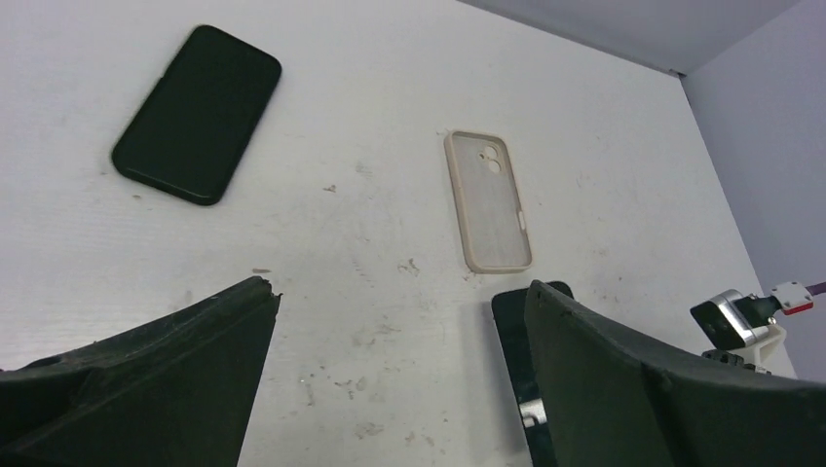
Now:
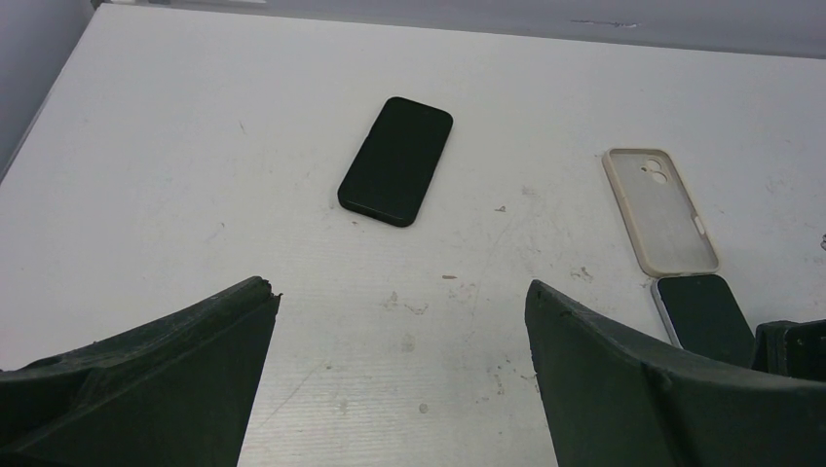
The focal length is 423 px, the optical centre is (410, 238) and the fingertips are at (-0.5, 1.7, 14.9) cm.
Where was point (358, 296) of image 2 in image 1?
[137, 297]
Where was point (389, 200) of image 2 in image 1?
[187, 170]
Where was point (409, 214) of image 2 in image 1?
[215, 189]
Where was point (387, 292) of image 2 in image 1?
[178, 290]
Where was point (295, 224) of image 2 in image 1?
[39, 194]
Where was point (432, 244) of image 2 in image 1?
[242, 229]
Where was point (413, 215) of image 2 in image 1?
[220, 190]
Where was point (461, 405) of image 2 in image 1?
[264, 422]
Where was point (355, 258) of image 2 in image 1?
[134, 246]
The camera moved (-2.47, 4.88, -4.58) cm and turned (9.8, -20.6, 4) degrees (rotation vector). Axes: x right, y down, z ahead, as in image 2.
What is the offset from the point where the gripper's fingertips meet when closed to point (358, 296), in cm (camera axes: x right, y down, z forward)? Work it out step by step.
Same point in image 1: (137, 297)
Lens distortion: small
Without the rotation = (137, 297) rotated by (-9.8, 20.6, -4) degrees = (319, 372)
Parallax in y = 372 - 296 = 76 px
Pixels from centre = 372 - 238 = 134 px
Depth = (focal length · move down - pixels from centre · move ahead) / parallax = (423 · 4.88 - 134 · (-4.58)) / 76 = (2064.24 - (-613.72)) / 76 = 2677.96 / 76 = 35.2 cm
Right of the camera = (x - centre x) · depth / focal length = (358 - 410) · 35.2 / 423 = -4.3 cm
Down from the camera = (y - centre y) · depth / focal length = (296 - 238) · 35.2 / 423 = 4.8 cm
Offset = (right, down, depth) - fingertips = (-4.3, 4.8, 35.2) - (-0.5, 1.7, 14.9) = (-3.8, 3.1, 20.3) cm
If I closed now, would that point be between the fingertips? no
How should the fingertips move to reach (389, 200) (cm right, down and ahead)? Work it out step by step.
Same point in image 1: (187, 170)
Lens distortion: small
Without the rotation = (187, 170) rotated by (-9.8, 20.6, -4) degrees = (357, 256)
Parallax in y = 256 - 200 = 56 px
Pixels from centre = 256 - 238 = 18 px
Depth = (focal length · move down - pixels from centre · move ahead) / parallax = (423 · 4.88 - 18 · (-4.58)) / 56 = (2064.24 - (-82.44)) / 56 = 2146.68 / 56 = 38.3 cm
Right of the camera = (x - centre x) · depth / focal length = (389 - 410) · 38.3 / 423 = -1.9 cm
Down from the camera = (y - centre y) · depth / focal length = (200 - 238) · 38.3 / 423 = -3.4 cm
Offset = (right, down, depth) - fingertips = (-1.9, -3.4, 38.3) - (-0.5, 1.7, 14.9) = (-1.4, -5.1, 23.4) cm
If I closed now, would that point be between the fingertips? no
